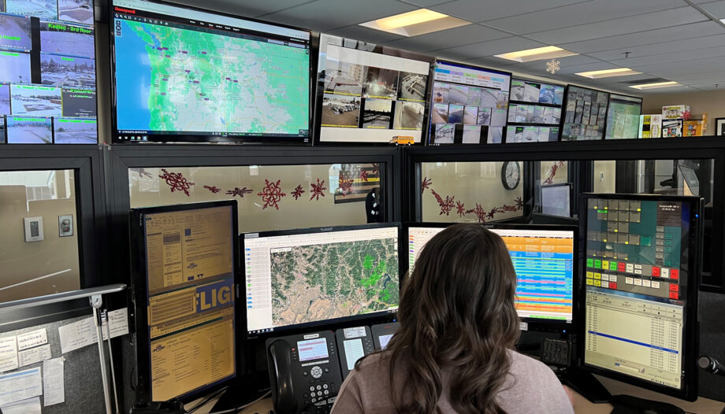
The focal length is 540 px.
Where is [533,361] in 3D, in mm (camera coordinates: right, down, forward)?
(313, 283, 980)

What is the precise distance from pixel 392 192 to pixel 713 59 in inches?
215

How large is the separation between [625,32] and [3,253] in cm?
453

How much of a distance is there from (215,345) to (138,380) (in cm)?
23

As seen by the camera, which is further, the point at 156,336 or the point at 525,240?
the point at 525,240

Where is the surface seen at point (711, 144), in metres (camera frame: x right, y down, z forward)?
(0.87, -0.16, 1.34)

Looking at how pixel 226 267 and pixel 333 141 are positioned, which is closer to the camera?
pixel 226 267

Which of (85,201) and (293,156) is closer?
(85,201)

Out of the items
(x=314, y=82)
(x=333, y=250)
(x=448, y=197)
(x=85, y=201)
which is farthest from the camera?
(x=448, y=197)

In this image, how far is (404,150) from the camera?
2.11 metres

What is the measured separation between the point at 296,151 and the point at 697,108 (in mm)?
9914

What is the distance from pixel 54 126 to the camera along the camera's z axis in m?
1.38

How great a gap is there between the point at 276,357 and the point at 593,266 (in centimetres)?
92

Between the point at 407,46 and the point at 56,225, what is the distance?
3.24m

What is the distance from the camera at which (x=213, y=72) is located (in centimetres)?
209

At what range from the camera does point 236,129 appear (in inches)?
81.9

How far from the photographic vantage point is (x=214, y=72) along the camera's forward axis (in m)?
2.09

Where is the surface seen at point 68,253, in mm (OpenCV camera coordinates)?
(-911, 145, 1660)

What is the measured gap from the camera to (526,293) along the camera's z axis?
1.61m

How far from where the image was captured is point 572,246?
5.06ft

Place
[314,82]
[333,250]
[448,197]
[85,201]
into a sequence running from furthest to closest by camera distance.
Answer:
[448,197] > [314,82] > [333,250] > [85,201]

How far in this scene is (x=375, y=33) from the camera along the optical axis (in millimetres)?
4172

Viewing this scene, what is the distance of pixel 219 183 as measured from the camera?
280 cm
